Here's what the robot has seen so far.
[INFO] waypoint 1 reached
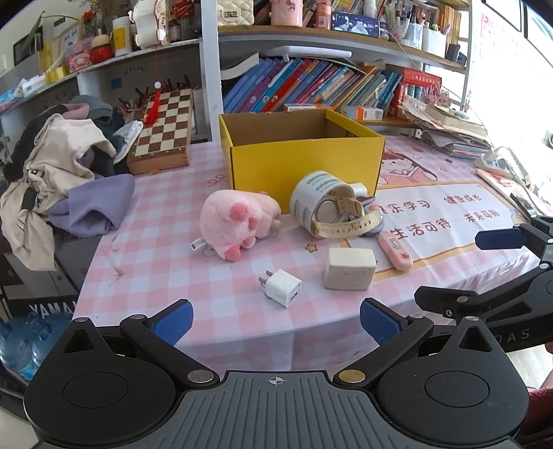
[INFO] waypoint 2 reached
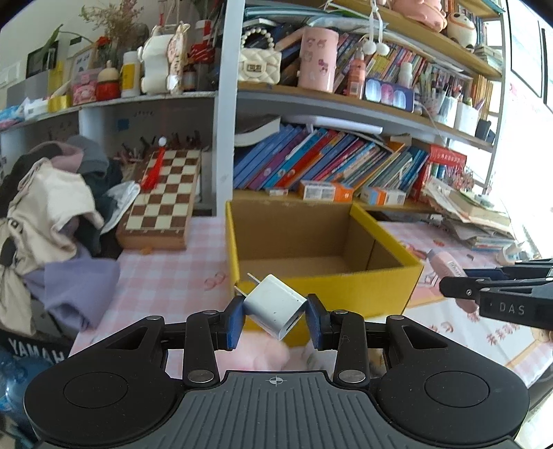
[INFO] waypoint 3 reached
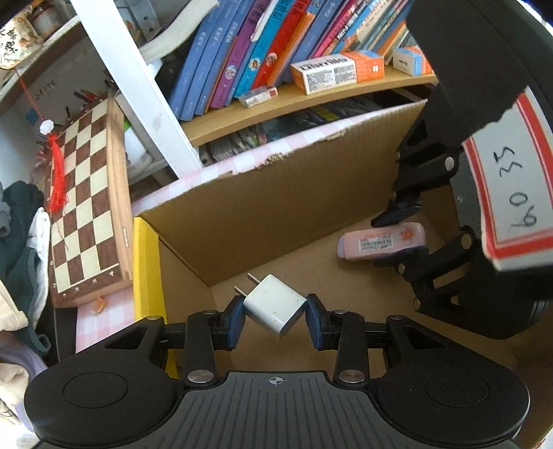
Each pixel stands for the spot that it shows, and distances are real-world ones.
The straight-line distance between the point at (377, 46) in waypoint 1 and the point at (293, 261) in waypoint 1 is 81.4 cm.
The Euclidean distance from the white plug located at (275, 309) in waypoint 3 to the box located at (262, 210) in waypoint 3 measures 8.2 cm.
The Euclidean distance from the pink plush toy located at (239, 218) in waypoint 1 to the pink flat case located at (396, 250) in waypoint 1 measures 20.3 cm.
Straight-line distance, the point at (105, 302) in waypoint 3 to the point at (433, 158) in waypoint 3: 36.8 cm.
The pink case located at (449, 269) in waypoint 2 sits 19.9 cm from the camera.
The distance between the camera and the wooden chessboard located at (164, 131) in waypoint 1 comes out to 54.1 cm.
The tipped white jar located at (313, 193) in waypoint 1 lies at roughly 31.3 cm from the camera.
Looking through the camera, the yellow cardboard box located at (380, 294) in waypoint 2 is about 29.9 cm away.
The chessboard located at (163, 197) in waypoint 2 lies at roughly 50.7 cm from the camera.
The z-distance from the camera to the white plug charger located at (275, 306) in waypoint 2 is 13.8 cm.
